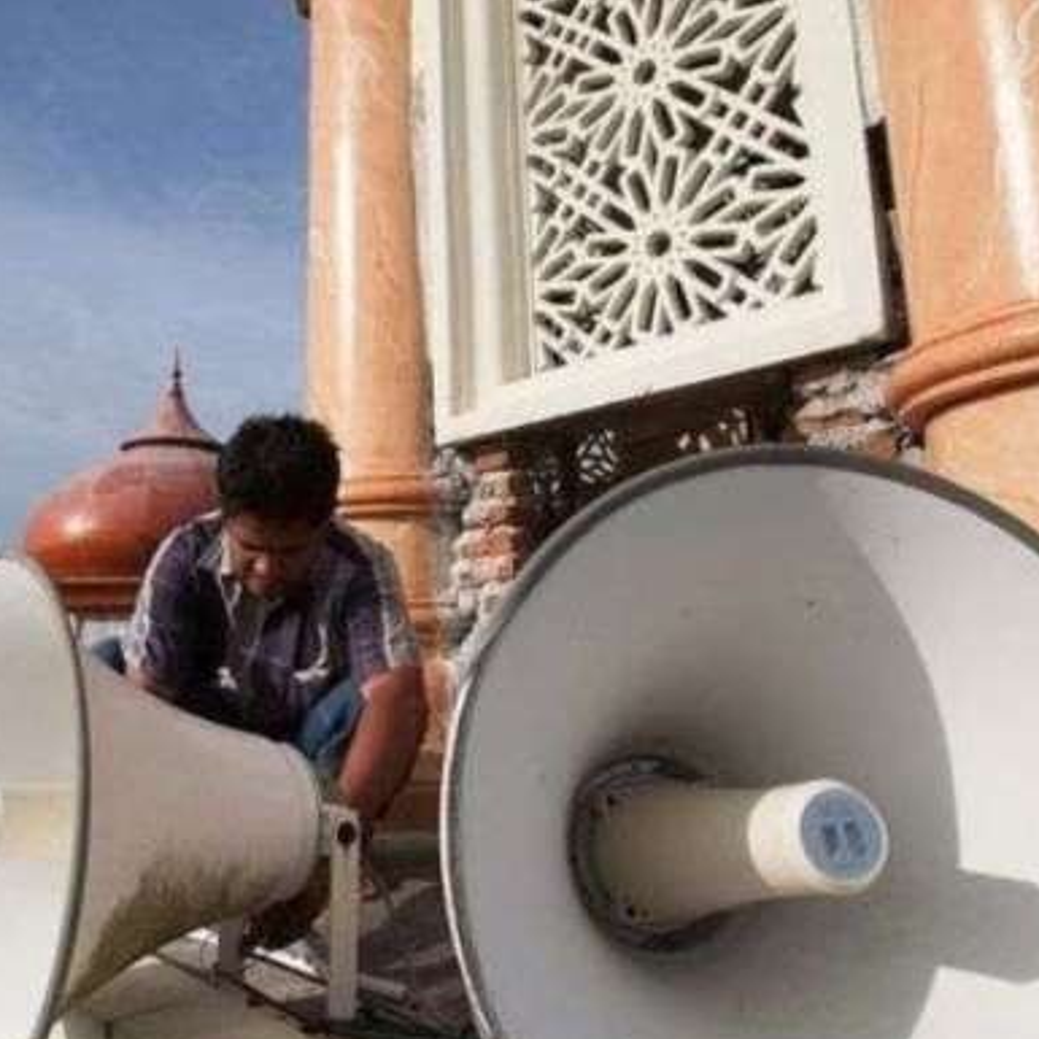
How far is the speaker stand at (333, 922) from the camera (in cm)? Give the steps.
Edges: (339, 803), (332, 1022)
True span ≈ 31.8 cm
Span in pixels = sqrt((339 - 332)^2 + (1022 - 803)^2) = 219 px
Focal length ≈ 1090 px
Distance = focal length * true span / span in pixels = 1090 * 31.8 / 219 = 158.3 cm
